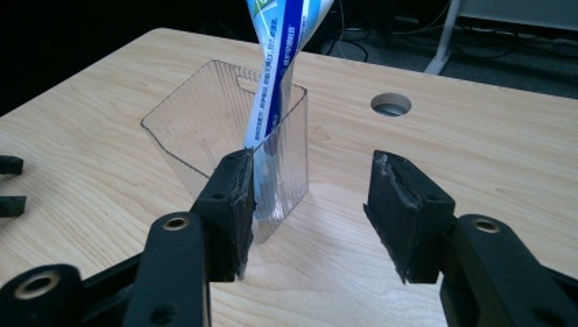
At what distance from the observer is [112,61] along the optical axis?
56.0 centimetres

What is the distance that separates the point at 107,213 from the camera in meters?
0.316

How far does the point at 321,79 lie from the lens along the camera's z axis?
432 mm

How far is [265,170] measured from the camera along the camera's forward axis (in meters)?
0.215

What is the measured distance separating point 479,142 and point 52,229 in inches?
18.25

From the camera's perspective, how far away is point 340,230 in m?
0.267

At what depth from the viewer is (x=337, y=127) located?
14.13 inches

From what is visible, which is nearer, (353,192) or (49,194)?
(353,192)

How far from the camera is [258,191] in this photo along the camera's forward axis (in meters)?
0.221

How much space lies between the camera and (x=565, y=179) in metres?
0.273

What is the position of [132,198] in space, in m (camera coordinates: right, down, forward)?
(-0.171, 0.039, 0.325)

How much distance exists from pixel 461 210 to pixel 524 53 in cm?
169.9

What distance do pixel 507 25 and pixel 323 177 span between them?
6.152 ft

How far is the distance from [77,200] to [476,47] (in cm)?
187.5

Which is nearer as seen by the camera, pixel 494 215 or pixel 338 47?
pixel 494 215

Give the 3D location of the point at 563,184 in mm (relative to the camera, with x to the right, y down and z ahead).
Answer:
(252, 20, 270)

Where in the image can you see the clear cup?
(232,143)

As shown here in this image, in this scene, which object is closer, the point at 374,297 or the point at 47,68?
the point at 374,297
